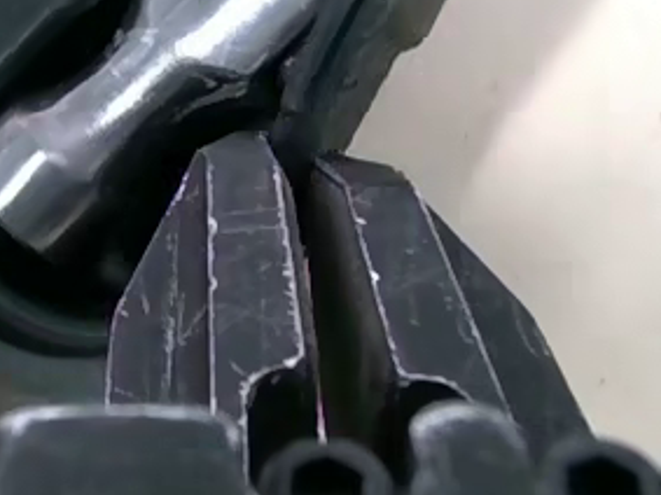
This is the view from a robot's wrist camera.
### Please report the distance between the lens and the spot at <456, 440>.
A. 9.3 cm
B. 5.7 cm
B

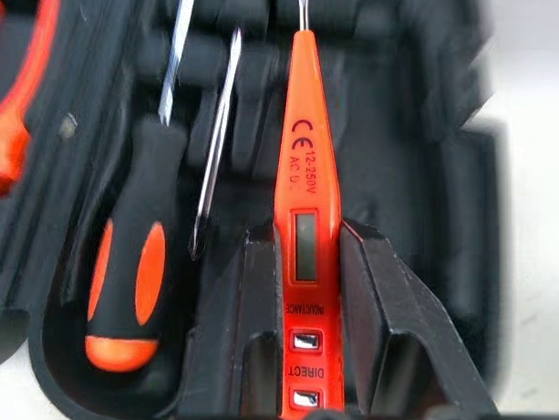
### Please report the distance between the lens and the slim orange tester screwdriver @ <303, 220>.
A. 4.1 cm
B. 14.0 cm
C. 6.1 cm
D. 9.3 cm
D

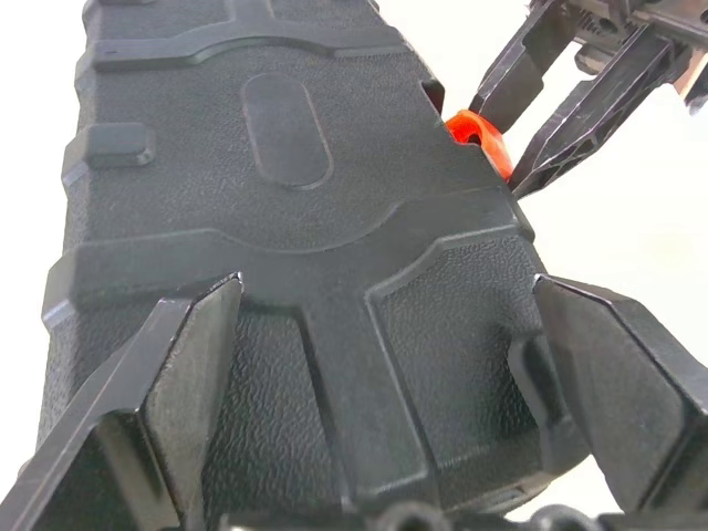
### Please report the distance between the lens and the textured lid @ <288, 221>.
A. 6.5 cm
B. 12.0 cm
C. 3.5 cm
B

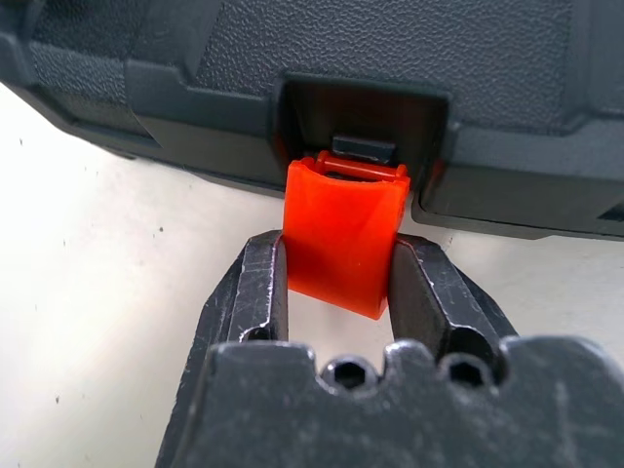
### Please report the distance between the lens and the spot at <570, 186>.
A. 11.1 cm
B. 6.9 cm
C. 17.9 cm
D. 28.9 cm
B

